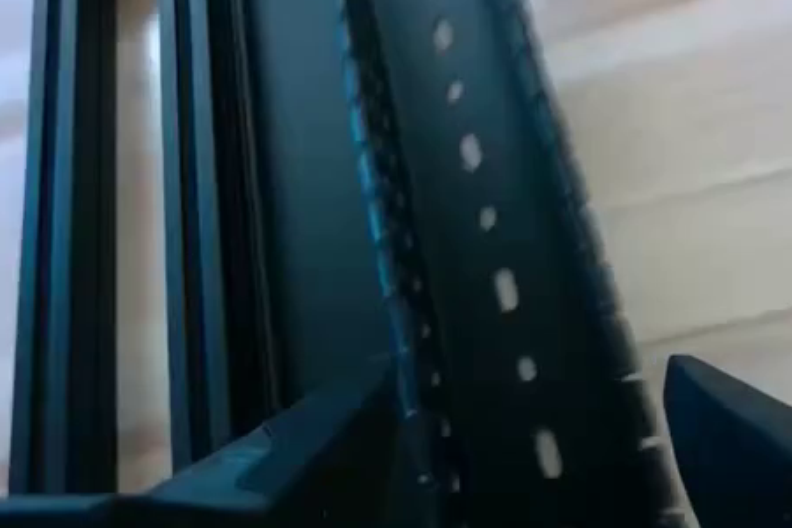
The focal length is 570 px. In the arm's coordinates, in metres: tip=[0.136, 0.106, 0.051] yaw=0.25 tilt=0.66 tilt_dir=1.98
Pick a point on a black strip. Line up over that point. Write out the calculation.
Black strip: at (64, 403)
Going straight down, the gripper lands at: (537, 401)
Offset right in the image ≈ -0.171 m
Offset up in the image ≈ 0.004 m
Image right, in the arm's axes = (cos(yaw), sin(yaw)) = (cos(0.25), sin(0.25)) = (0.969, 0.247)
Image up, in the arm's axes = (-sin(yaw), cos(yaw)) = (-0.247, 0.969)
Move = offset right × image right + offset up × image up = -0.171 × (0.969, 0.247) + 0.004 × (-0.247, 0.969) = (-0.167, -0.038) m
Target = tip + move = (0.136, 0.106) + (-0.167, -0.038) = (-0.031, 0.068) m
Length of the move = √((-0.167)² + (-0.038)²) = 0.171 m
Already lined up (within 0.02 m)? 0.171 ≥ 0.02, so no
